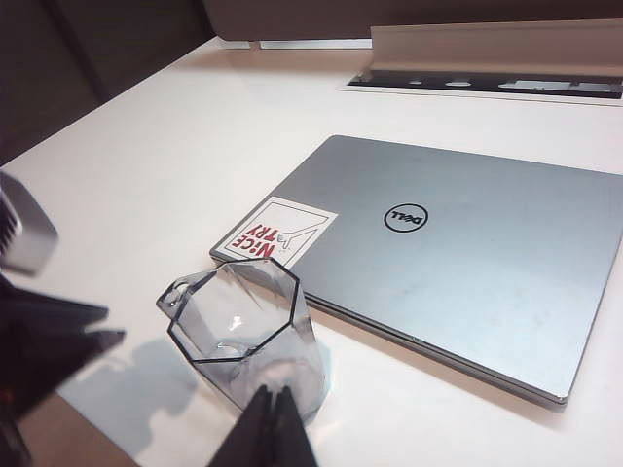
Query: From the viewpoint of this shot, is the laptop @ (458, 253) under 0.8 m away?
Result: yes
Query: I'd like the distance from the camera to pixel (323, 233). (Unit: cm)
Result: ~41.8 cm
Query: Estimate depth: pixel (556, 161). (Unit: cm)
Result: ~44.7 cm
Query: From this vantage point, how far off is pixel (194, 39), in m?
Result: ~2.988 m
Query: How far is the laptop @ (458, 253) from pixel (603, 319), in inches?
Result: ~4.3 in
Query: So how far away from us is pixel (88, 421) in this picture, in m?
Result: ~0.349 m
